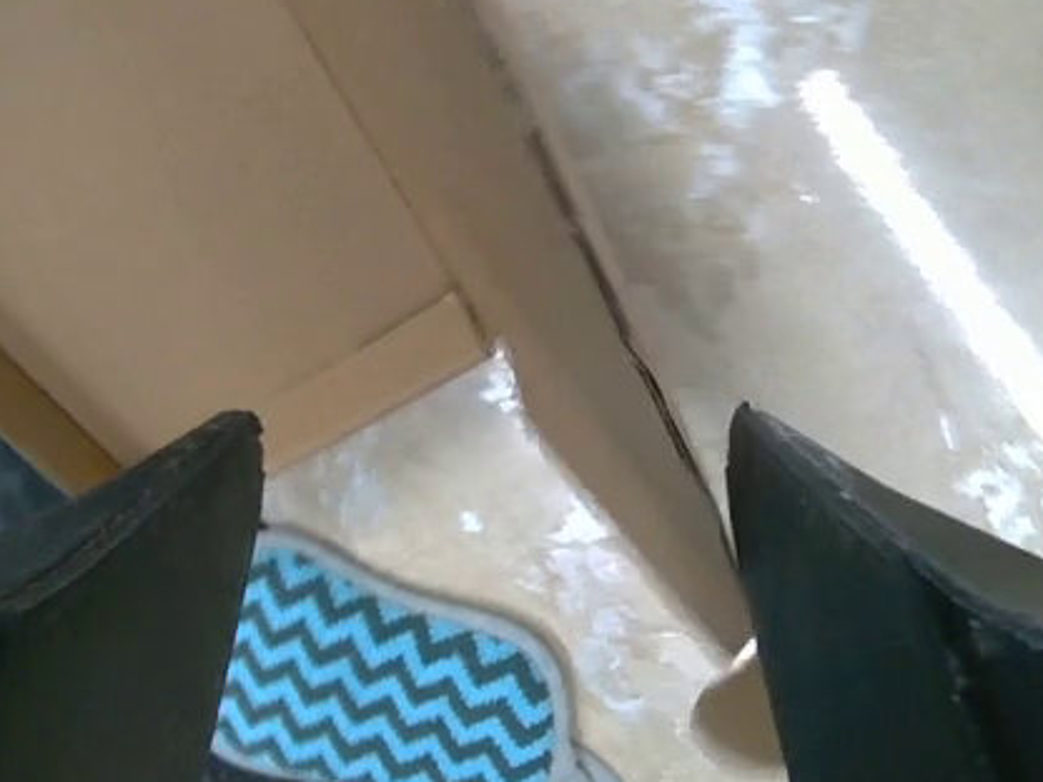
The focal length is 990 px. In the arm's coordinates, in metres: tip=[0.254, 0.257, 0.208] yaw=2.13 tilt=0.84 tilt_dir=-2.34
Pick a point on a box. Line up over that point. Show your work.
Box: pixel (86, 38)
Spot straight below the gripper: (642, 319)
Error right in the picture ≈ -0.133 m
Error up in the picture ≈ 0.080 m
Picture right, in the arm's axes = (cos(yaw), sin(yaw)) = (cos(2.13), sin(2.13)) = (-0.531, 0.848)
Picture up, in the arm's axes = (-sin(yaw), cos(yaw)) = (-0.848, -0.531)
Move = error right · picture right + error up · picture up = -0.133 · (-0.531, 0.848) + 0.080 · (-0.848, -0.531) = (0.003, -0.155) m
Goal = tip + move = (0.254, 0.257) + (0.003, -0.155) = (0.257, 0.102) m
Distance to move = √(0.003² + (-0.155)²) = 0.155 m
Lined up already (within 0.02 m)? 0.155 ≥ 0.02, so no
